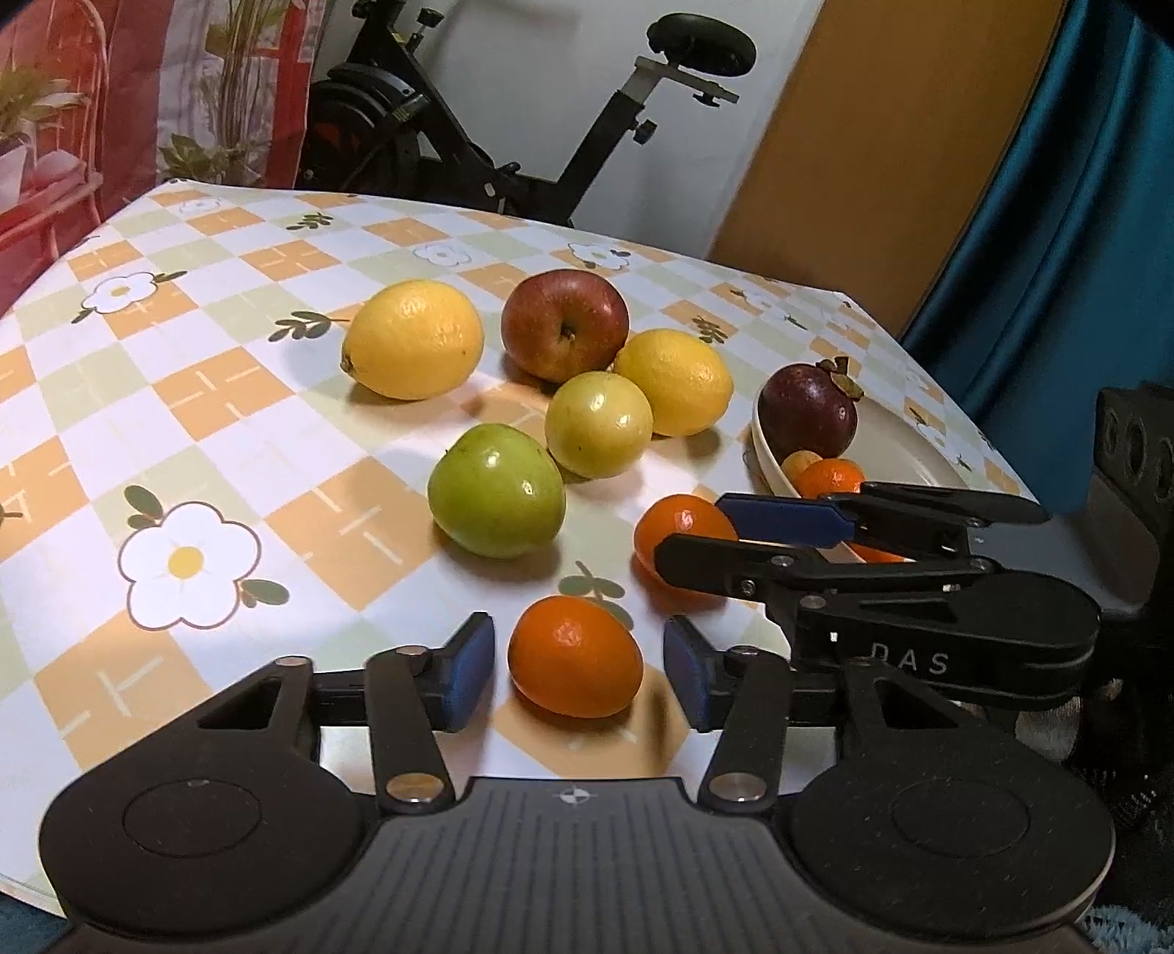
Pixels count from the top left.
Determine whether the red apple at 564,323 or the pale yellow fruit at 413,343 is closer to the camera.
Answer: pale yellow fruit
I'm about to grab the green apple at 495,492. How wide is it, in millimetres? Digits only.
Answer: 44
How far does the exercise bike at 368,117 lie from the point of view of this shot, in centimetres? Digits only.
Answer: 84.4
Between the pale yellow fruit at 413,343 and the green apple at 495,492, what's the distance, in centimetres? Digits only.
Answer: 7.8
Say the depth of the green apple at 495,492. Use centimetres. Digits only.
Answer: 16.8
